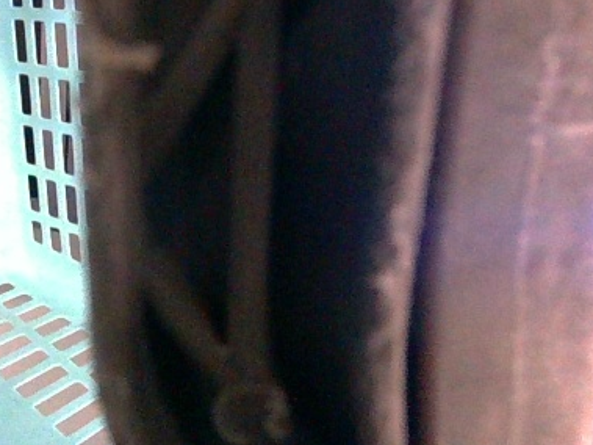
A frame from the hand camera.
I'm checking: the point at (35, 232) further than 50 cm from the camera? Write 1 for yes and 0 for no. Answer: 0
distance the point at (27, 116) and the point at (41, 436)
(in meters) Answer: 0.154 m
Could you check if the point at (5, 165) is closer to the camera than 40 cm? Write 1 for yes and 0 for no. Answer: 1
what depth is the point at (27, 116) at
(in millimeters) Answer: 299 mm
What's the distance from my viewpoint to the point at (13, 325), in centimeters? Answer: 29.9 cm
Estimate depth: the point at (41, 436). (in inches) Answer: 9.6 in
